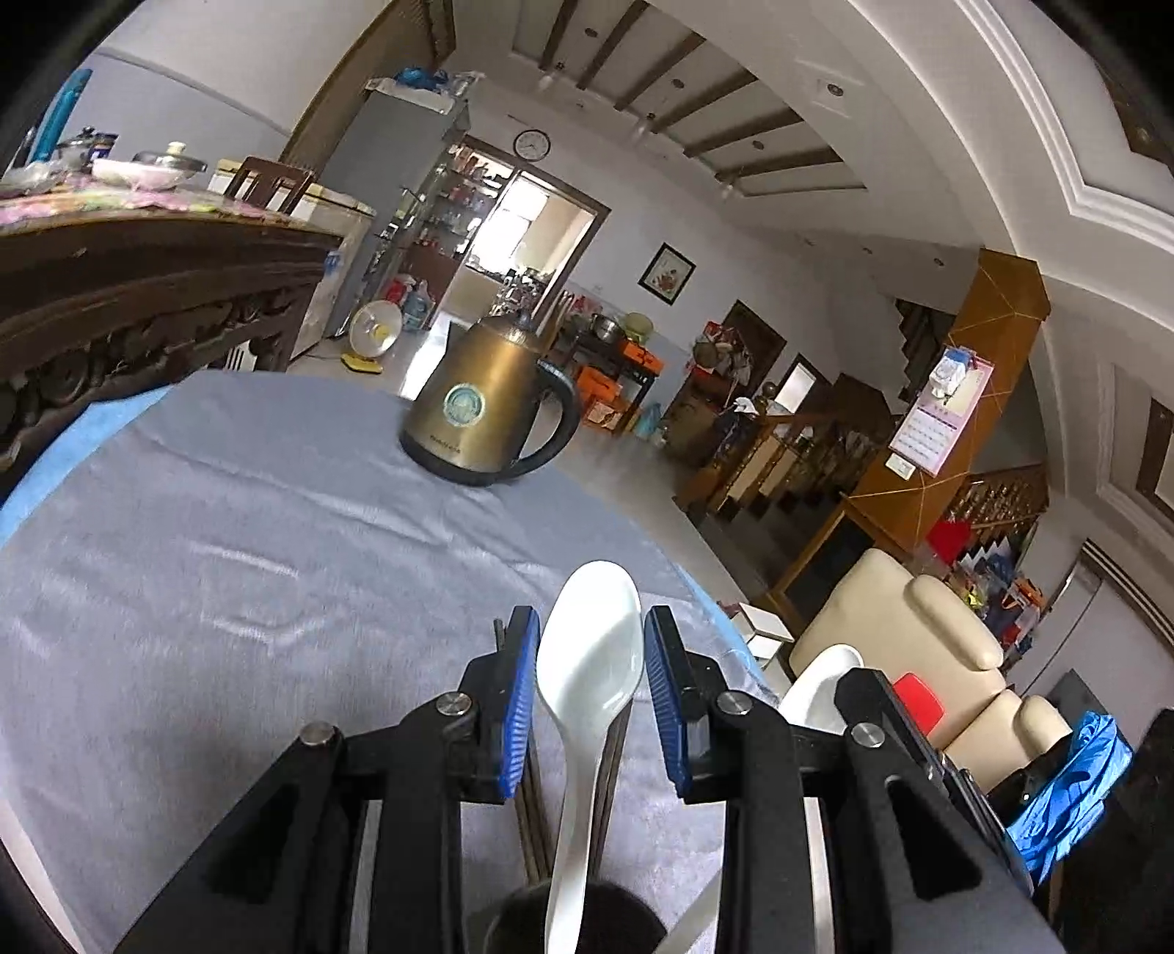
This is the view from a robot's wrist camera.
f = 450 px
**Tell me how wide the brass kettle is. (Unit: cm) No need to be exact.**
22 cm

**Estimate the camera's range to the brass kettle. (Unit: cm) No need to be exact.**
54 cm

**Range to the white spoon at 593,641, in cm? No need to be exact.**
13 cm

